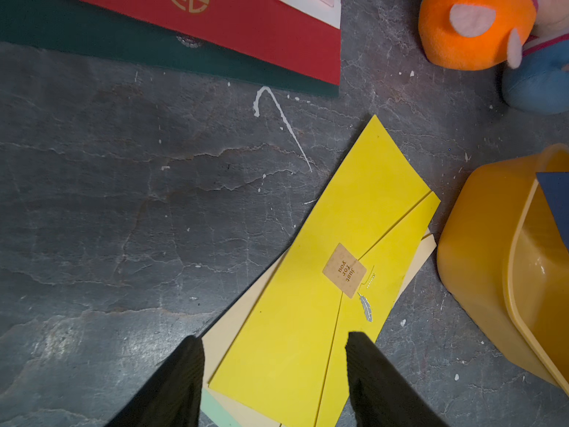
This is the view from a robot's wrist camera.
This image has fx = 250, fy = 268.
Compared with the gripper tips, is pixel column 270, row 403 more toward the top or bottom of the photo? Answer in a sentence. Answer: Pixel column 270, row 403 is nearer the bottom of the photo than the gripper tips.
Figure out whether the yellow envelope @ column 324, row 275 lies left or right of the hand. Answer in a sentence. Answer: Relative to the end effector, the yellow envelope @ column 324, row 275 falls on the right.
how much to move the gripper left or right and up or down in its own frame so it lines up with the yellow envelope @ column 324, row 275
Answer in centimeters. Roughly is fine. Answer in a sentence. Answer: In the end effector's frame, pointing the fingers straight at the yellow envelope @ column 324, row 275 calls for a shift of 4 cm to the right and 4 cm down.
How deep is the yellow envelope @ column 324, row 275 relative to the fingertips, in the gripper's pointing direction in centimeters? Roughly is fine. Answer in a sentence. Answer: Along the tool axis, the yellow envelope @ column 324, row 275 sits beyond the tool tip by 9 cm.
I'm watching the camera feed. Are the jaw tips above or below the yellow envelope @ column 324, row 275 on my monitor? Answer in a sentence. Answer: The jaw tips appear below the yellow envelope @ column 324, row 275 in the 2D image.
